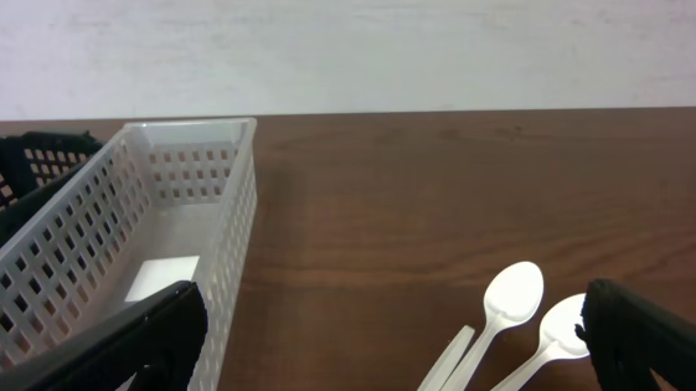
Distance the end effector must still advance to come level with the white handle at pixel [526, 371]?

~10.8 centimetres

Are my finger tips less than 20 centimetres off from the white basket at pixel [156, 202]? True or false?

false

How far should I advance the hand so its fingertips are level with the dark basket at pixel [40, 157]?

~26.9 centimetres

What's the left-right and up-down distance between where the gripper is pointing and the white handle at pixel [526, 371]?

right 9.0 centimetres, down 15.6 centimetres

Do we move right or left to line up with the dark basket at pixel [40, 157]?

left

